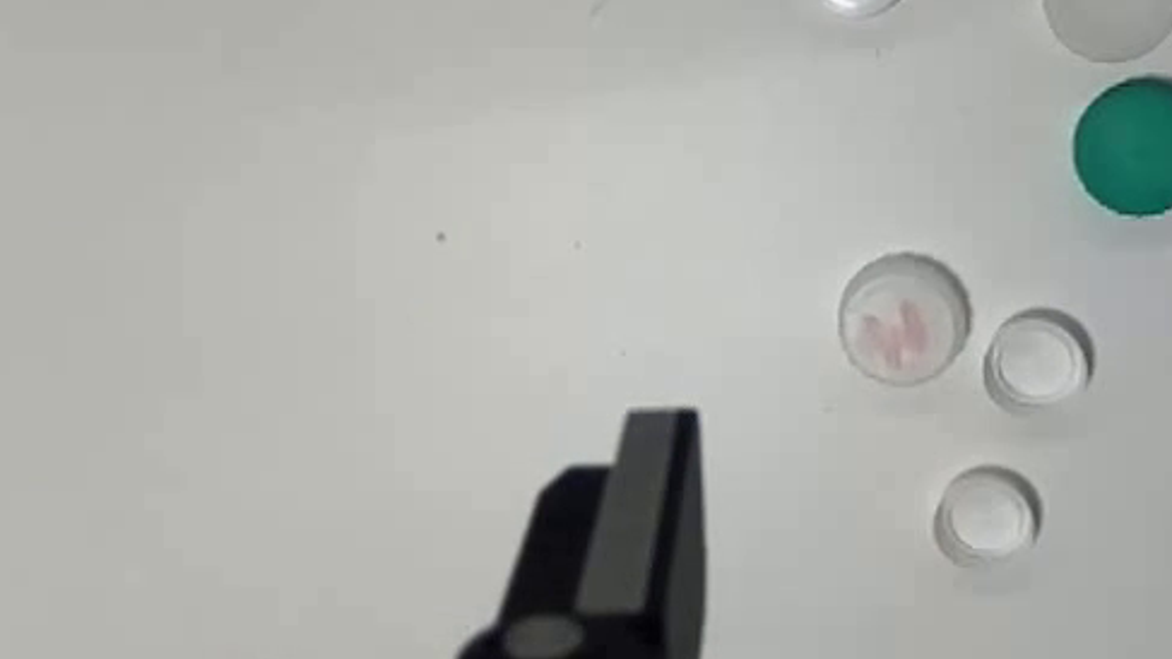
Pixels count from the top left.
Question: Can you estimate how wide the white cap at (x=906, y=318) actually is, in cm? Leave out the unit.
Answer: 3.9

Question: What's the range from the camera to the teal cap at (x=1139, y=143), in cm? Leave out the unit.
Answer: 48.1

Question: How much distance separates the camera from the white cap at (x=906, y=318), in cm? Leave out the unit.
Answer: 50.7

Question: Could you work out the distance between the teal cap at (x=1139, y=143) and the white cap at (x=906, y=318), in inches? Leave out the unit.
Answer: 3.5

